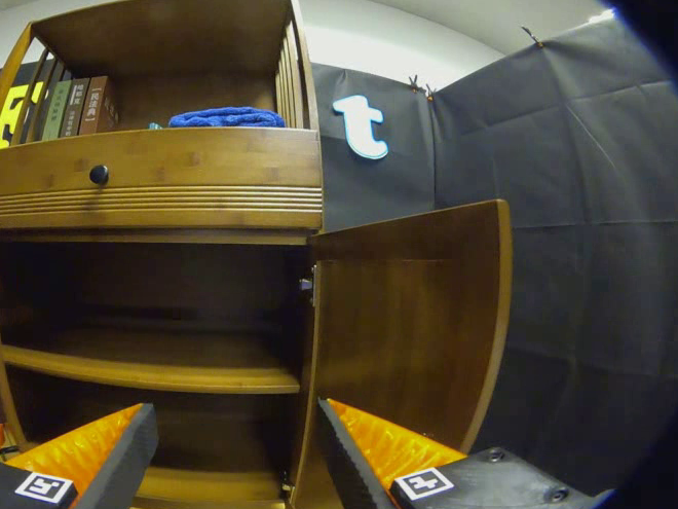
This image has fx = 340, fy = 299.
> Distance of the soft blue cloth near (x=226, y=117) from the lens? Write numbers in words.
Forty-seven centimetres.
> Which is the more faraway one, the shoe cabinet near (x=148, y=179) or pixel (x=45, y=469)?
The shoe cabinet near (x=148, y=179).
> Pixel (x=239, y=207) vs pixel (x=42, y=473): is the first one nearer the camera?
No.
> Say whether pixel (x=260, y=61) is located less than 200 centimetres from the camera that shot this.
Yes.
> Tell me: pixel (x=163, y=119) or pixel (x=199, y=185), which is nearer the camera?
Pixel (x=199, y=185).
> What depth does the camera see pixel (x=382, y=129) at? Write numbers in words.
One hundred seventeen centimetres.
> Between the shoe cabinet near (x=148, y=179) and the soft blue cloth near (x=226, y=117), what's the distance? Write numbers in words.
Twenty centimetres.
